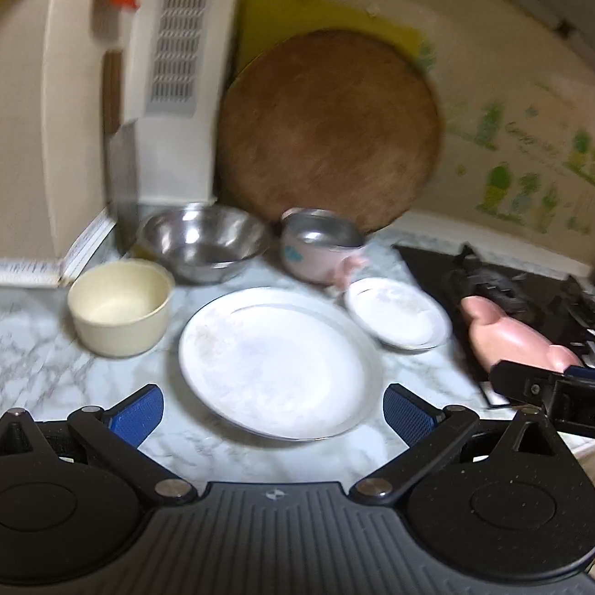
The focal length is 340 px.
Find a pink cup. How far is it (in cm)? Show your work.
Position in the image: (319, 249)
Edges: (280, 237), (363, 257)
Span in pixels = √((363 − 280)² + (257 − 237)²) = 85 px
Physical span ≈ 12.1 cm
Depth = focal length × physical span / span in pixels = 340 × 12.1 / 85 = 48.4 cm
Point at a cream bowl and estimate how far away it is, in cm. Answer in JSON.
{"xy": [120, 306], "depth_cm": 39.6}
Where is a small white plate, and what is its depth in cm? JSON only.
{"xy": [399, 315], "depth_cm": 48.4}
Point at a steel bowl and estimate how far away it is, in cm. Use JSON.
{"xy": [205, 240], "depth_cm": 52.0}
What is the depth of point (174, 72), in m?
0.404
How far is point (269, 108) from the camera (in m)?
0.443
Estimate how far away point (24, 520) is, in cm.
4.0
